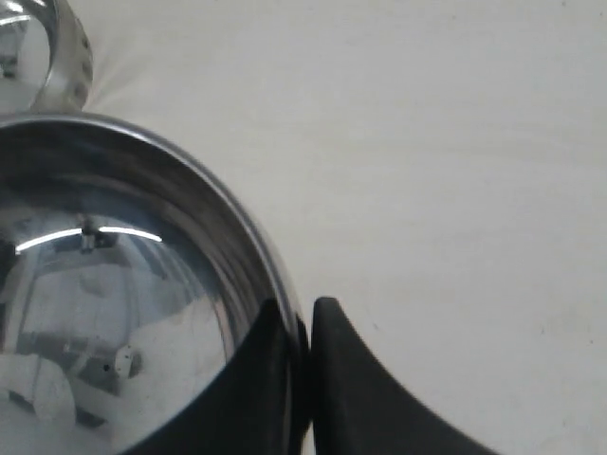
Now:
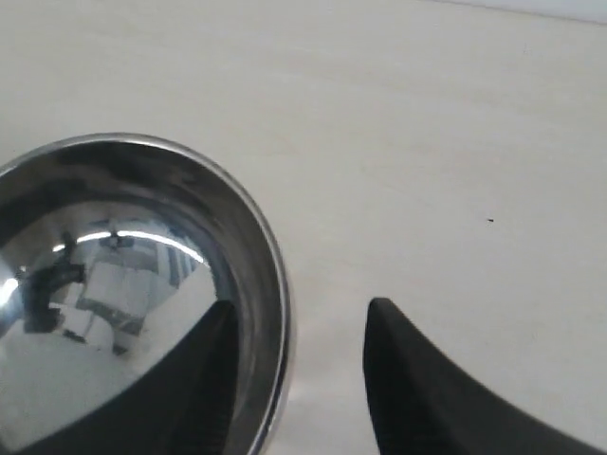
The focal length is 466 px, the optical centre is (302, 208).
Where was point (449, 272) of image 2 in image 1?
[200, 13]
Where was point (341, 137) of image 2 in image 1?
out of view
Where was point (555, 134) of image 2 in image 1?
out of view
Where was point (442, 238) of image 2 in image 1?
out of view
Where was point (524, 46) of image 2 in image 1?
out of view
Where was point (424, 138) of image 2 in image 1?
out of view
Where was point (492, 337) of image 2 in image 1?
[223, 40]
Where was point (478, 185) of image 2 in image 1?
out of view
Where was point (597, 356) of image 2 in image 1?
[274, 34]
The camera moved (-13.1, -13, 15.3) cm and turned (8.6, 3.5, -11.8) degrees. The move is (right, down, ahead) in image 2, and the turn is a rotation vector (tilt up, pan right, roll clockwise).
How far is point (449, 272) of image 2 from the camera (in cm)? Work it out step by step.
Match in image 1: (200, 13)
Lens distortion: small
Corrected for the turn = (200, 13) rotated by (-8.6, -3.5, 11.8) degrees = (210, 70)
Shift in x = 210 − 449 = -239 px
Pixels from centre = 210 − 302 = -92 px
Depth = (focal length × move right − pixels from centre × move ahead) / shift = (466 × (-13.1) − (-92) × 15.3) / (-239) = (-6104.6 − (-1407.6)) / (-239) = -4697 / (-239) = 19.7 cm
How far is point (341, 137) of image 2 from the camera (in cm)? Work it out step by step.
Match in image 1: out of view, so can't triangulate
Depth ≈ 22.8 cm
